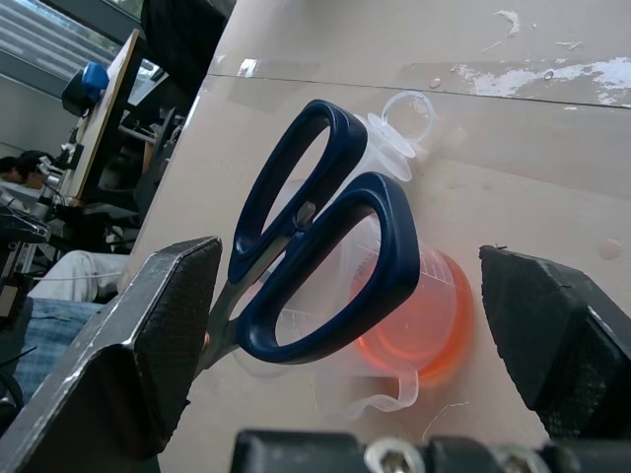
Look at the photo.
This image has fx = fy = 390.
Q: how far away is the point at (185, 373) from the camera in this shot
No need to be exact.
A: Roughly 8 cm from the viewpoint.
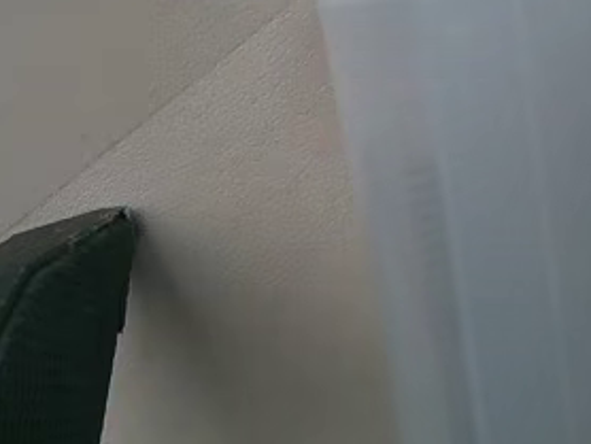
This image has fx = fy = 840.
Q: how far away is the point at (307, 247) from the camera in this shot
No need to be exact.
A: Roughly 10 cm from the viewpoint.
